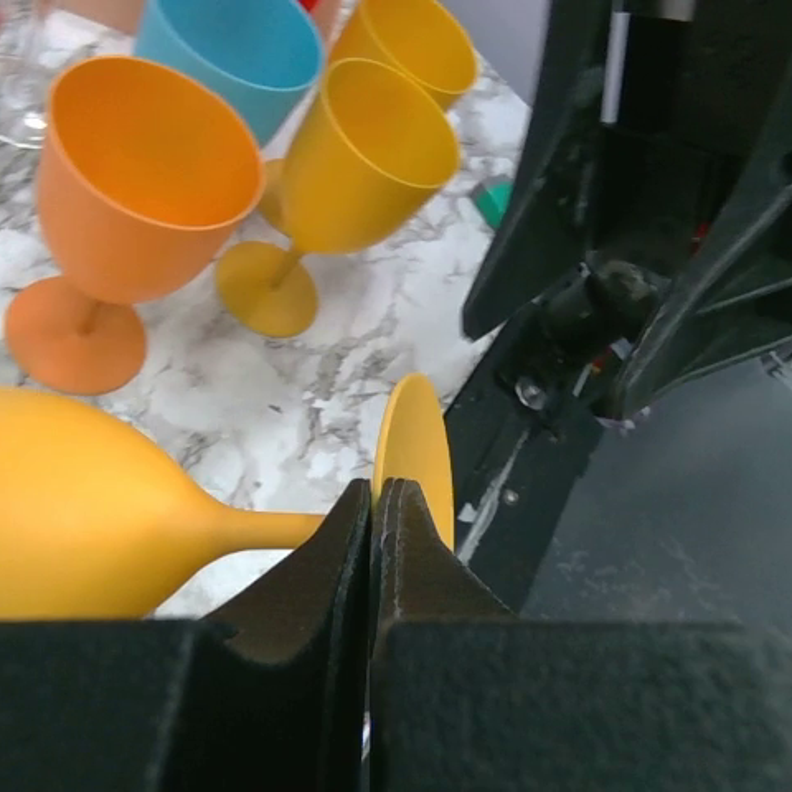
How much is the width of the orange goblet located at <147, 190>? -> Around 7.1 centimetres across.
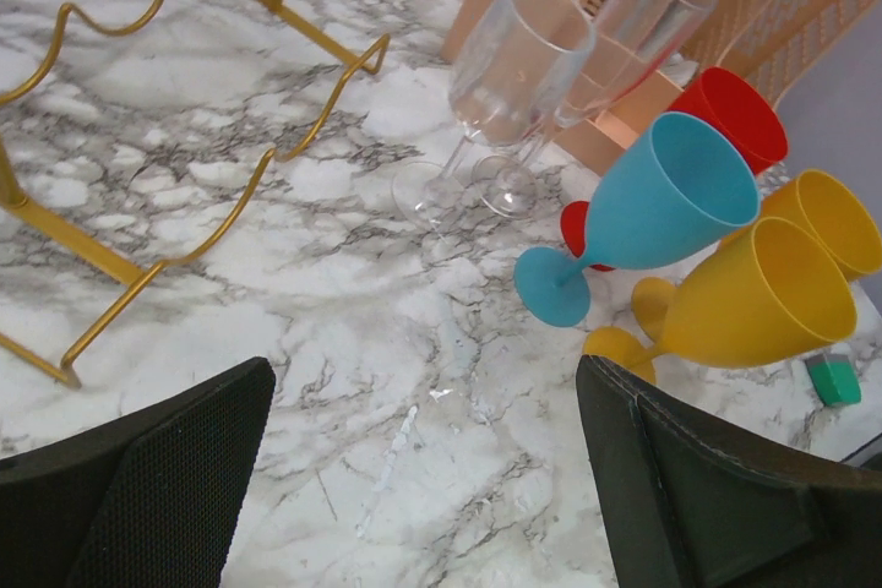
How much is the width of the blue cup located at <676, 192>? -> Around 7.3 centimetres across.
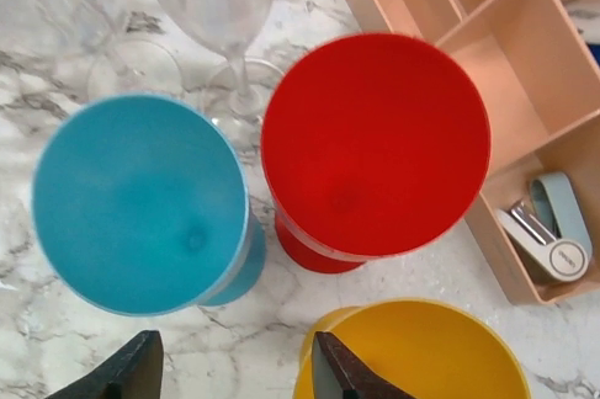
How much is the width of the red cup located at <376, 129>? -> Around 8.2 centimetres across.
